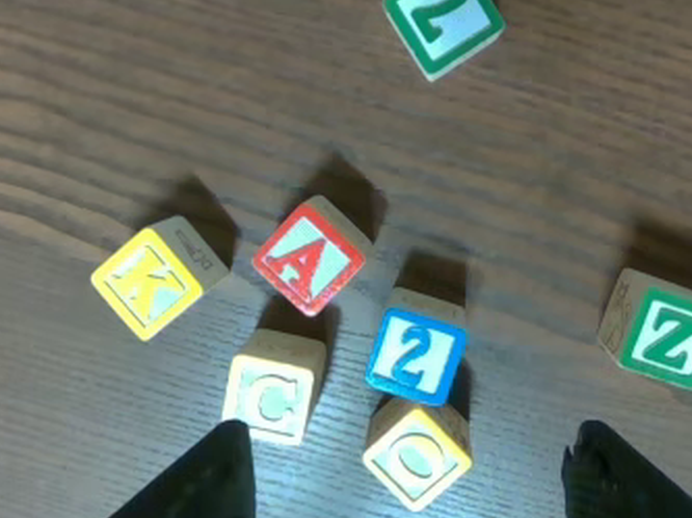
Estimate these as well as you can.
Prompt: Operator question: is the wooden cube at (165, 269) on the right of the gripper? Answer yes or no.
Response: no

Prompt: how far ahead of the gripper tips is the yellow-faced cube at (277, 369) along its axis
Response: about 12 centimetres

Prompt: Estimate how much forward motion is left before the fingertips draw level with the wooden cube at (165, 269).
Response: about 13 centimetres

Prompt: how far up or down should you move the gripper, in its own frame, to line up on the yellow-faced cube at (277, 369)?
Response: down 8 centimetres

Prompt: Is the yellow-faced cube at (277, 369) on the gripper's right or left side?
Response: left

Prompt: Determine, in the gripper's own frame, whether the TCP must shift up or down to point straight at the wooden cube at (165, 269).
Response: down

